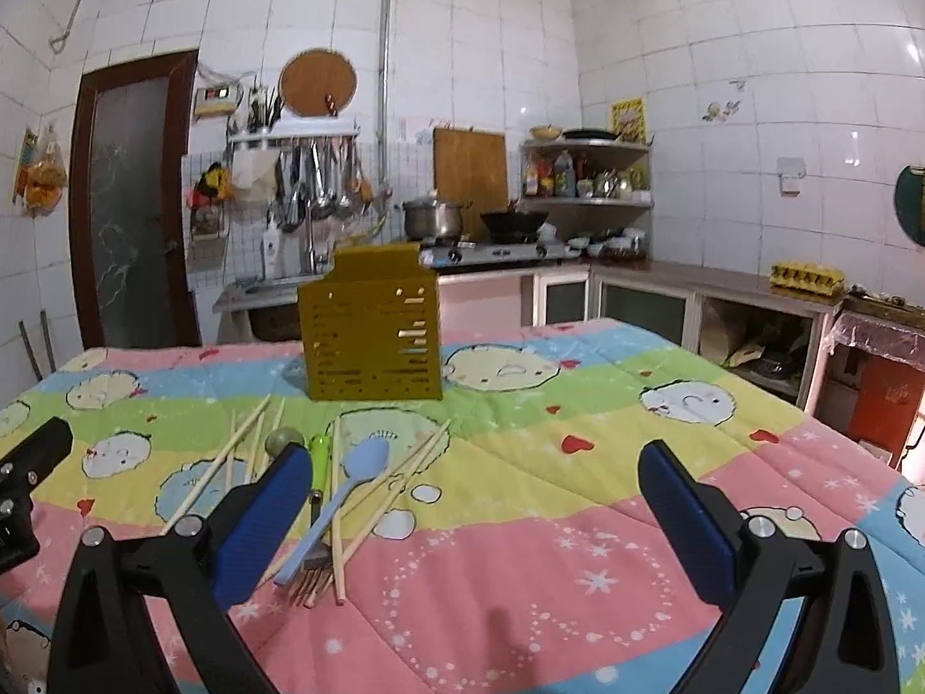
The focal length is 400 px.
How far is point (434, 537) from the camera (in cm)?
21.5
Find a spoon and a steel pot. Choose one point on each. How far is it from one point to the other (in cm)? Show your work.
Spoon: at (369, 457), depth ≈ 29.6 cm
Steel pot: at (430, 217), depth ≈ 150.4 cm
Difference in the image plane ≈ 54.0 cm
Depth difference = 150.4 − 29.6 = 120.8 cm
Straight-line distance = √(difference in the image plane² + depth difference²) = √(54.0² + 120.8²) = 132.3 cm
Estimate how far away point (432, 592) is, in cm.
17.2
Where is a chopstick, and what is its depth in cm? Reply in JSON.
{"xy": [202, 483], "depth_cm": 23.6}
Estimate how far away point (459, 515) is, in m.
0.235
